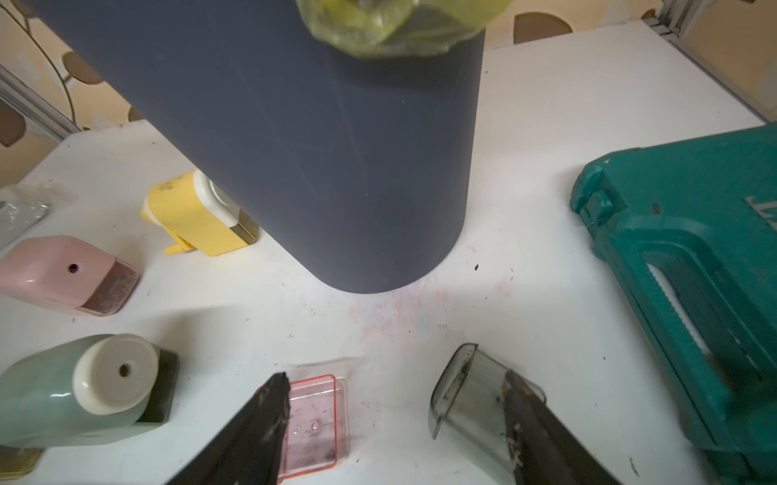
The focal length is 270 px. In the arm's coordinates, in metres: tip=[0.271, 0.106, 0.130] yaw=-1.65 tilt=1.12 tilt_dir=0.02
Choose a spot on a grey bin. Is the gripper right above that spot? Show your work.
Grey bin: at (315, 146)
Where the gripper would land: (431, 426)
Offset right in the picture ≈ -0.027 m
Offset up in the picture ≈ 0.082 m
Picture right, in the arm's axes = (cos(yaw), sin(yaw)) = (cos(-1.65), sin(-1.65)) = (-0.079, -0.997)
Picture up, in the arm's axes = (-sin(yaw), cos(yaw)) = (0.997, -0.079)
Move = offset right × picture right + offset up × picture up = -0.027 × (-0.079, -0.997) + 0.082 × (0.997, -0.079) = (0.084, 0.020) m
Target = tip + move = (0.271, 0.106) + (0.084, 0.020) = (0.355, 0.126) m
Distance to move = √(0.084² + 0.020²) = 0.086 m
Lined up (within 0.02 m)? 0.086 ≥ 0.02, so no
